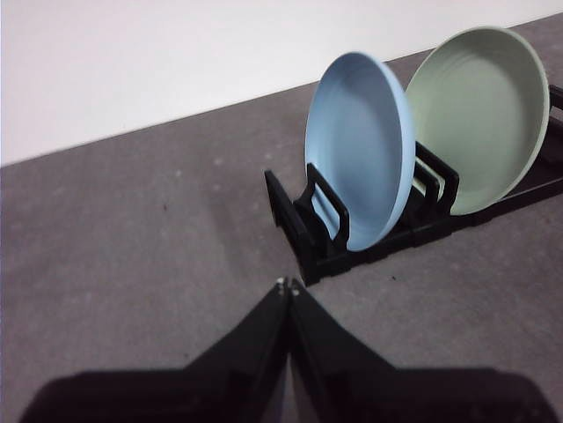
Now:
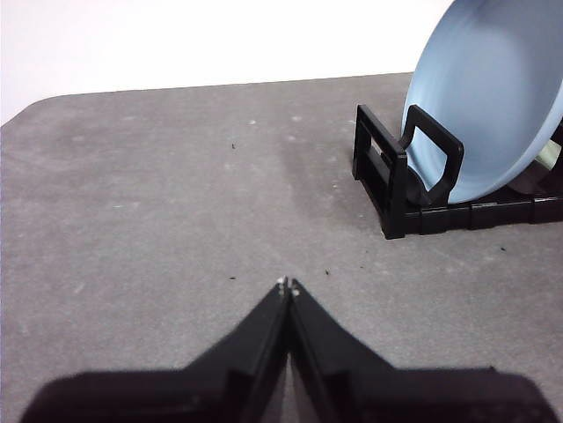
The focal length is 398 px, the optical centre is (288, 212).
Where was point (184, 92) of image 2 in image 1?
[106, 146]
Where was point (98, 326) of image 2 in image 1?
out of view
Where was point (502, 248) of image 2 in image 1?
[393, 277]
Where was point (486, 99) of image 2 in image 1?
[363, 156]
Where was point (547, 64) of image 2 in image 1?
[398, 138]
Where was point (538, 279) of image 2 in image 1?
[419, 303]
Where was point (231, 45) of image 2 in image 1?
[142, 91]
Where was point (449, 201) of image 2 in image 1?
[348, 249]
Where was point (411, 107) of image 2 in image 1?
[308, 164]
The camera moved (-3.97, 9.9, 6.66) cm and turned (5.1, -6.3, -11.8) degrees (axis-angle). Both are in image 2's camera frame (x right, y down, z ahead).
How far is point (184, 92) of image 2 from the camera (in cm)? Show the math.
In image 1: (106, 146)
Lens distortion: small
Corrected for the turn = (106, 146) rotated by (-5.1, 6.3, 11.8) degrees = (171, 154)
Parallax in y = 154 - 92 = 62 px
Pixels from centre = 154 - 212 = -58 px
Depth = (focal length × move down - pixels from centre × move ahead) / parallax = (398 × 9.9 - (-58) × 6.66) / 62 = (3940.2 - (-386.28)) / 62 = 4326.48 / 62 = 69.8 cm
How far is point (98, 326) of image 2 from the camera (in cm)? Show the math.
In image 1: out of view, so can't triangulate
Estimated depth ≈ 26.9 cm
